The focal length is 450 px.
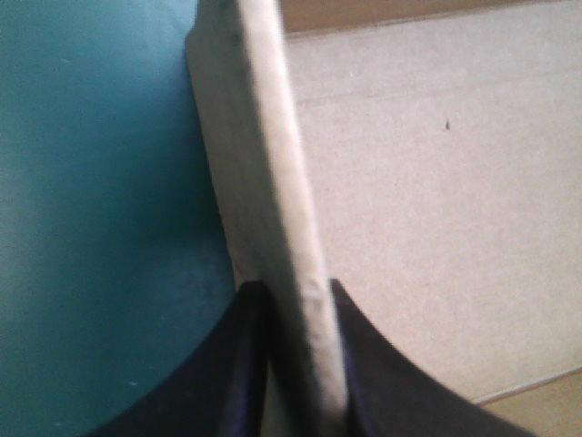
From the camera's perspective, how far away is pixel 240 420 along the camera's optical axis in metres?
0.065

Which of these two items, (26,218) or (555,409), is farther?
(555,409)

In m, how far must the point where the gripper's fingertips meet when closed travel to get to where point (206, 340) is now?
0.036

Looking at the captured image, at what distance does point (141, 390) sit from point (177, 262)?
52 mm

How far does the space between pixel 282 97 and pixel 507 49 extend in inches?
5.13

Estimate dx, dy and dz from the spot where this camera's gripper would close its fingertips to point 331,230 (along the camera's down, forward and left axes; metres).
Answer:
(-0.018, 0.052, -0.015)

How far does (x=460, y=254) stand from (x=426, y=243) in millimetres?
17

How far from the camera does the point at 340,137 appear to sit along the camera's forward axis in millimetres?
166

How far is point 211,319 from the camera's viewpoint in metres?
0.168

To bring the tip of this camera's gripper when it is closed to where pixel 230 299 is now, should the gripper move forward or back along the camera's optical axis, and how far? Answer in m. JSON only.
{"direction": "forward", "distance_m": 0.048}

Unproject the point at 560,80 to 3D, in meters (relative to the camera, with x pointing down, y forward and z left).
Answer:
(-0.046, 0.179, -0.107)

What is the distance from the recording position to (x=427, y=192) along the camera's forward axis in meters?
0.179

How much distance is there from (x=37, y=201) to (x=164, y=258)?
4.4cm

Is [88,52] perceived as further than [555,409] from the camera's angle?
No

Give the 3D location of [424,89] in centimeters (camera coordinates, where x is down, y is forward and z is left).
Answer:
(-4.0, 16.9, -5.1)

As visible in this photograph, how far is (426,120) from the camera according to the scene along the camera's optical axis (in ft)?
0.565

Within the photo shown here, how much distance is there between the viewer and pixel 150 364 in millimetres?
167

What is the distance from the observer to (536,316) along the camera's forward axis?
8.04 inches

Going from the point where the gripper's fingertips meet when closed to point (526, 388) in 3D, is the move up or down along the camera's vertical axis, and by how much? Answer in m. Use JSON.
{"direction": "down", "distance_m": 0.058}

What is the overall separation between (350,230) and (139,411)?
0.393 feet

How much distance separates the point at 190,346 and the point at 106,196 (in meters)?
0.064

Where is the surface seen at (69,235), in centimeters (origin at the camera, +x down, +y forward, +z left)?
(1.3, 14.9, 7.2)

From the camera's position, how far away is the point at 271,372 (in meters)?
0.122

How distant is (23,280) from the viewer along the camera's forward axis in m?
0.149
